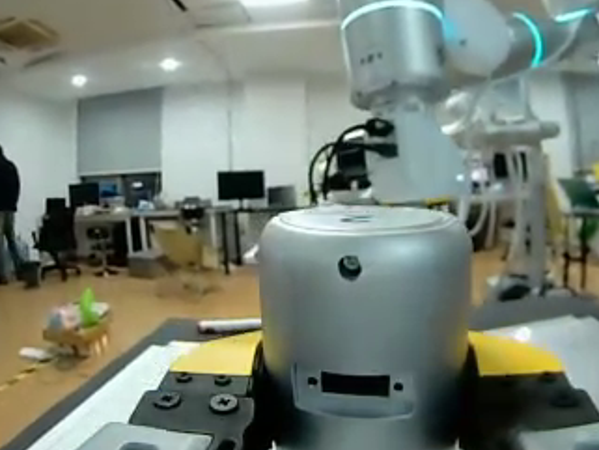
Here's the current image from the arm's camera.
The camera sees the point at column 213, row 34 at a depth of 3639 mm.
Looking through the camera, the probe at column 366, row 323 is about 74 mm away.
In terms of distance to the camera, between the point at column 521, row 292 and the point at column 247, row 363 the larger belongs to the point at column 521, row 292.
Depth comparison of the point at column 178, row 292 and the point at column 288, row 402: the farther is the point at column 178, row 292.
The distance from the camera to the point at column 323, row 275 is 76 mm.
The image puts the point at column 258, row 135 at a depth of 4841 mm.
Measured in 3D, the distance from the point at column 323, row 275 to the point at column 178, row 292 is 3939 mm.
